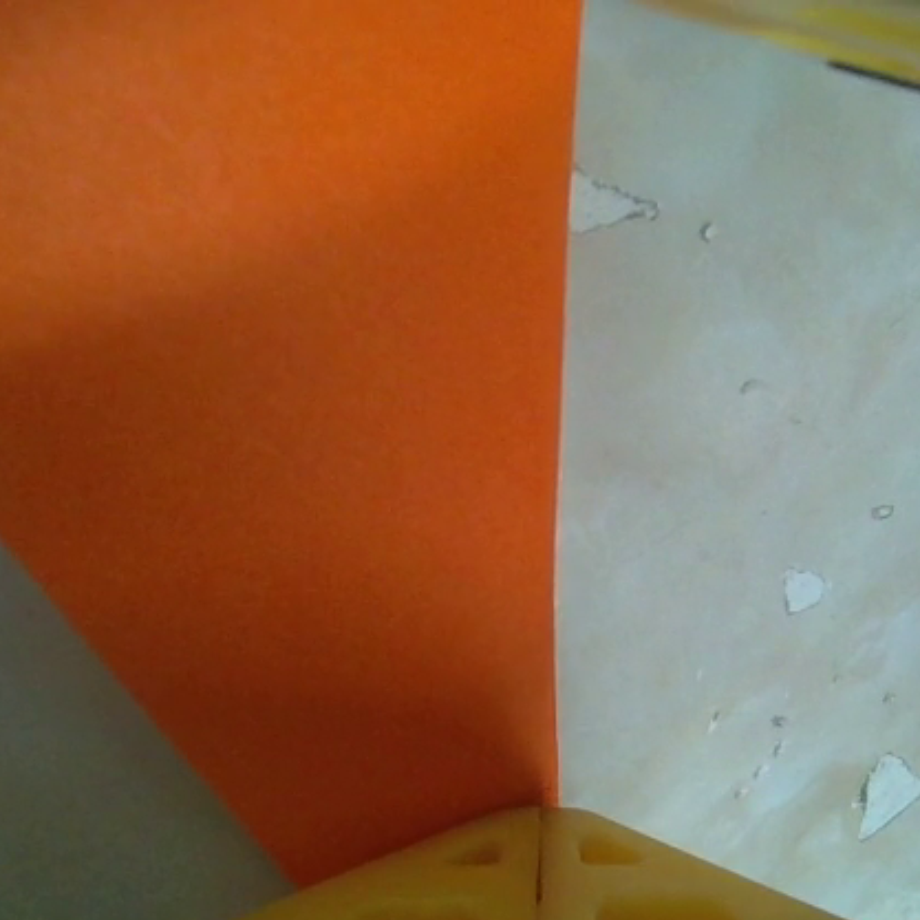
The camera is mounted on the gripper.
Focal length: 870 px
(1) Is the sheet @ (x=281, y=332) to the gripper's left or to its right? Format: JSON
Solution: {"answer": "left"}
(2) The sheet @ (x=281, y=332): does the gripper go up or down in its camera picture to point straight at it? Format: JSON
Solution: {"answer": "up"}
